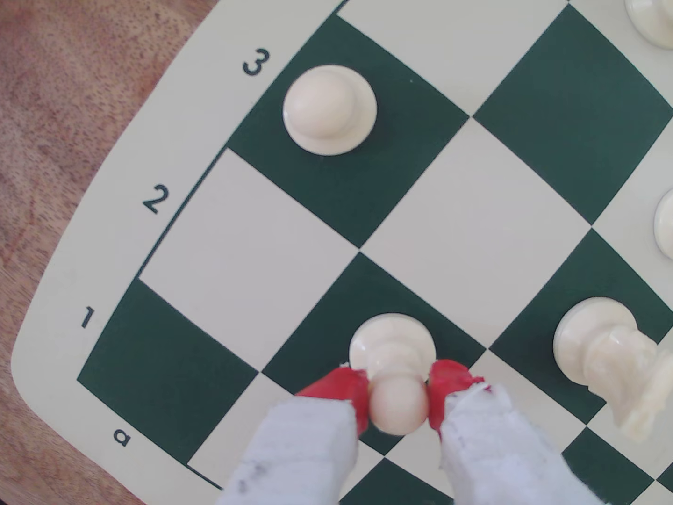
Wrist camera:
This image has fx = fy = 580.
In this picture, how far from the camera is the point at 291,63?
114 millimeters
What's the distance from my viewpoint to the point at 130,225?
124 millimeters
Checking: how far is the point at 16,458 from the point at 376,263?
131 millimeters
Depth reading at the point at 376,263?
123 millimeters
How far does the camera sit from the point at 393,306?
125 millimeters
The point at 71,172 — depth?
123 millimeters
